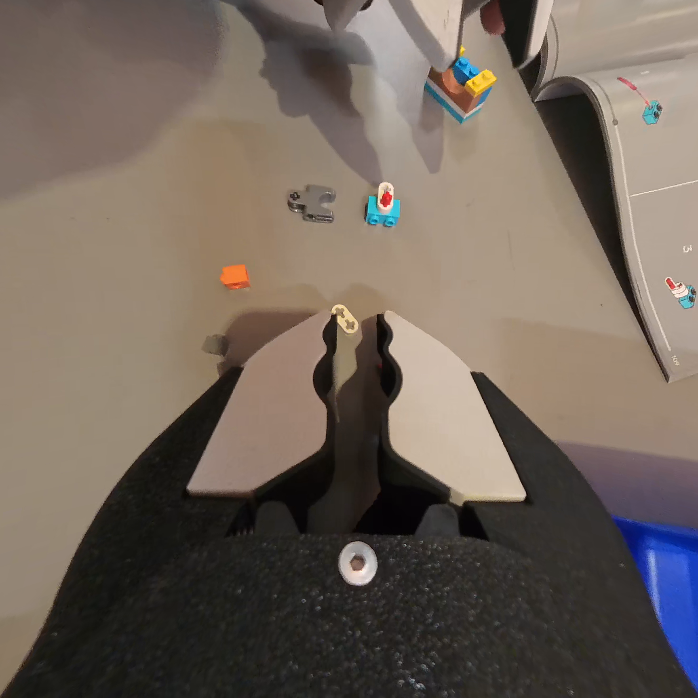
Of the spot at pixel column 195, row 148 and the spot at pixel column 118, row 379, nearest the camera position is the spot at pixel column 118, row 379.
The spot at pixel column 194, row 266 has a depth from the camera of 15.3cm.
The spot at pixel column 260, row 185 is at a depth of 16.4cm.
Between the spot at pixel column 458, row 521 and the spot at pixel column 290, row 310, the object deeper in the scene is the spot at pixel column 290, row 310.
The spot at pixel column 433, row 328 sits 15.8cm from the camera.
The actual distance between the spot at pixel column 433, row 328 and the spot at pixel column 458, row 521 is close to 10.4cm.
